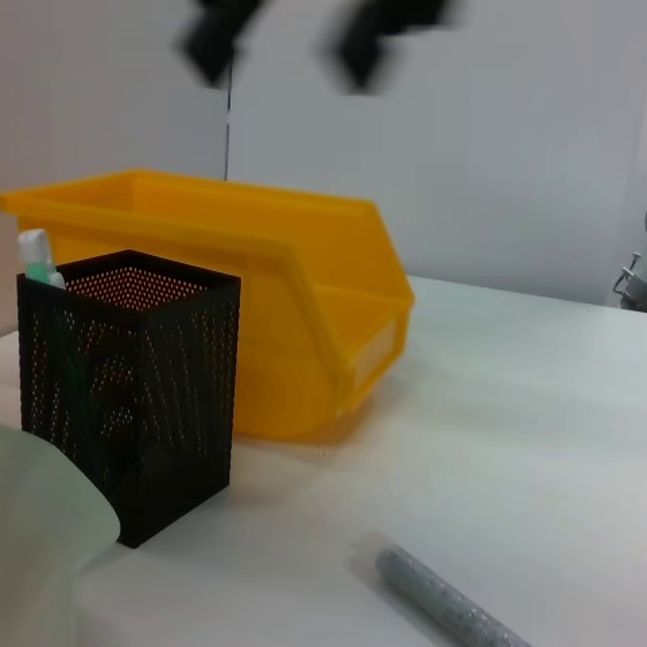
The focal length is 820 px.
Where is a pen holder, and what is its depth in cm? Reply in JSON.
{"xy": [130, 349], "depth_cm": 32.8}
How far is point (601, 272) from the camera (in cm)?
78.9
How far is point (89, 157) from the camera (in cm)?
65.5
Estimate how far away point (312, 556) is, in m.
0.360
